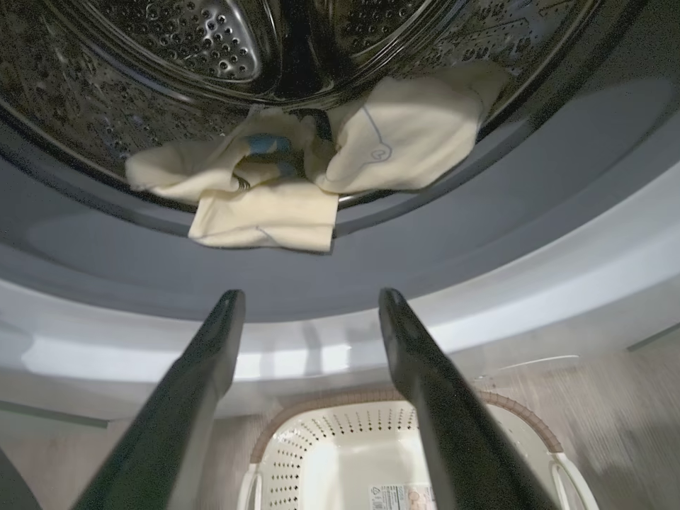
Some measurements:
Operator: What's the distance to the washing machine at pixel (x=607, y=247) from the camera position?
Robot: The depth is 16.9 centimeters.
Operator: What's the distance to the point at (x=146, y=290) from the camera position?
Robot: The depth is 20.4 centimeters.
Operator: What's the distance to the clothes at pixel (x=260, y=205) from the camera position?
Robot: The depth is 24.0 centimeters.
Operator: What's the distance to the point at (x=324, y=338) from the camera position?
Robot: The depth is 24.8 centimeters.
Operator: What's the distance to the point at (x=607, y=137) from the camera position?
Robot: The depth is 14.4 centimeters.
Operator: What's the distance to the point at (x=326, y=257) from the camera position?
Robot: The depth is 24.3 centimeters.
